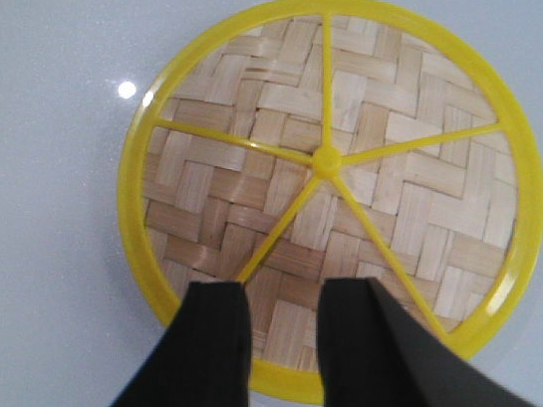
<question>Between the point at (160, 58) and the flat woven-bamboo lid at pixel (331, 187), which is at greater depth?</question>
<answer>the point at (160, 58)</answer>
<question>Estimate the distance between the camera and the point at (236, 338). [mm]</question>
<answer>93 mm</answer>
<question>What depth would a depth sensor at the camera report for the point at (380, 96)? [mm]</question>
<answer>246 mm</answer>
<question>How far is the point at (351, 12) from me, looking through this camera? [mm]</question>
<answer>271 mm</answer>
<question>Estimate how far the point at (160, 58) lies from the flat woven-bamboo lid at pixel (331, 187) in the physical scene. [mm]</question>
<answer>141 mm</answer>
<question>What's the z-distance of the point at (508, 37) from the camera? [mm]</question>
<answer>287 mm</answer>
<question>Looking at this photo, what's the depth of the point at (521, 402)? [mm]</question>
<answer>73 mm</answer>
